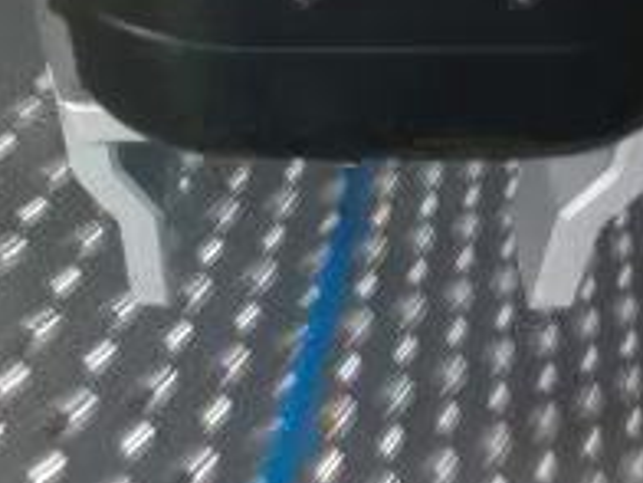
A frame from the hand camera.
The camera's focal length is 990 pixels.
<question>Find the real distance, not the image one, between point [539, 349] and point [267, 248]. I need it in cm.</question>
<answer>About 8.4cm.</answer>
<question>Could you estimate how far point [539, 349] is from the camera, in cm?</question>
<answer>About 28.1cm.</answer>
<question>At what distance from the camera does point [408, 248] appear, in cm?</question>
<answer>About 28.2cm.</answer>
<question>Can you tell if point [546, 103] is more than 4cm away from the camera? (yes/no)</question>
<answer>Yes.</answer>
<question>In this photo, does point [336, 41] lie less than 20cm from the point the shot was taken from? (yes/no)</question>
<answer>Yes.</answer>
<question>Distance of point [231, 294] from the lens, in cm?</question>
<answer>About 24.0cm.</answer>
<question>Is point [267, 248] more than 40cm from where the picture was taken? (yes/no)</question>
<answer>No.</answer>
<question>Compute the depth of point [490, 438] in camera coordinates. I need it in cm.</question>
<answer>About 25.2cm.</answer>
